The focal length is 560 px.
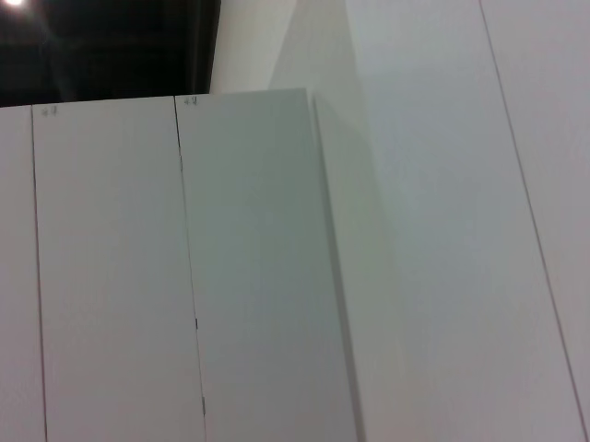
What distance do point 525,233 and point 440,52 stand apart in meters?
0.271

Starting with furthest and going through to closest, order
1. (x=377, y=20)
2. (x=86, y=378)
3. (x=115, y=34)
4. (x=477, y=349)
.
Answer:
1. (x=115, y=34)
2. (x=86, y=378)
3. (x=377, y=20)
4. (x=477, y=349)

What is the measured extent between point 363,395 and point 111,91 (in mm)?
3656

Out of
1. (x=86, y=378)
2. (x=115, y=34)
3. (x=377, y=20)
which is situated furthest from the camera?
(x=115, y=34)

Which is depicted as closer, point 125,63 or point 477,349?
point 477,349

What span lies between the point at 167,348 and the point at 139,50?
3.424 meters

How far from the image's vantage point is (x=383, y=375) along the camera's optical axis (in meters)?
1.001

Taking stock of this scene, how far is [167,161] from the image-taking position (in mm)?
1362

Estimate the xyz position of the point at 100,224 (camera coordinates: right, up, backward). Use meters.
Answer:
(-0.468, -0.003, -1.308)

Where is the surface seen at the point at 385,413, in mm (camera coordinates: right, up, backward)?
(151, -342, -1004)

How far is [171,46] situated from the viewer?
4.171 m

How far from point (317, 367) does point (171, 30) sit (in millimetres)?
3462

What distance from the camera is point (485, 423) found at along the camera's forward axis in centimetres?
67.7

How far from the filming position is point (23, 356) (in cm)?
121.7

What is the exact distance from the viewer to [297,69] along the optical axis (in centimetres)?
141.5

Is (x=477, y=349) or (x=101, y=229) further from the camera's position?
(x=101, y=229)

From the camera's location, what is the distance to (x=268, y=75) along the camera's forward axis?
173.6 centimetres

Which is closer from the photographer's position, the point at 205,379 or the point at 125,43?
the point at 205,379

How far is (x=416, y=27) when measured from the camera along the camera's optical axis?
772mm

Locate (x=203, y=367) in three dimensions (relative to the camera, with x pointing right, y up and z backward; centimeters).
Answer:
(-22.0, -32.6, -125.9)

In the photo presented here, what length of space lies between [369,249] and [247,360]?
0.443m

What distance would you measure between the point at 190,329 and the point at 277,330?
0.648 feet

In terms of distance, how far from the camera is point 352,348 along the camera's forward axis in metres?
1.172
